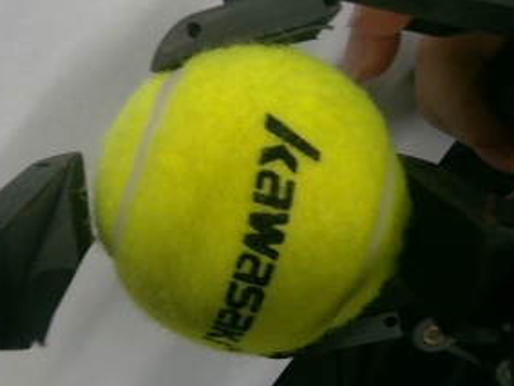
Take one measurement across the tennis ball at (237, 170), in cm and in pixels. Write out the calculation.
Actual size ≈ 6.2 cm
Endpoints: (189, 61), (312, 340)
Size in pixels = sqrt((312 - 189)^2 + (340 - 61)^2) = 305 px
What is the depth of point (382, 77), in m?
0.18
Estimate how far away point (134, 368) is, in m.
0.18
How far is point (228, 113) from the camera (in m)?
0.07
